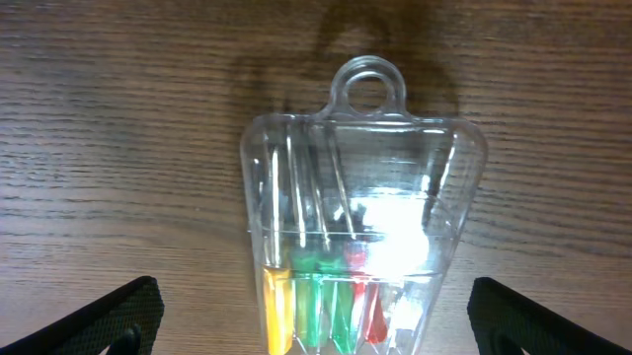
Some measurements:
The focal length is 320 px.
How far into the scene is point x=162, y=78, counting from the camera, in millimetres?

~100mm

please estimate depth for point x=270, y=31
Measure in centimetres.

~9.2cm

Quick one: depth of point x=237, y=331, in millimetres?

~170mm

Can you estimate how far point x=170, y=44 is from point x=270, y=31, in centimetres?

~3.0cm

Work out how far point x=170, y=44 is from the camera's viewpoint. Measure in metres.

~0.095m

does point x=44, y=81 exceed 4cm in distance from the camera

yep

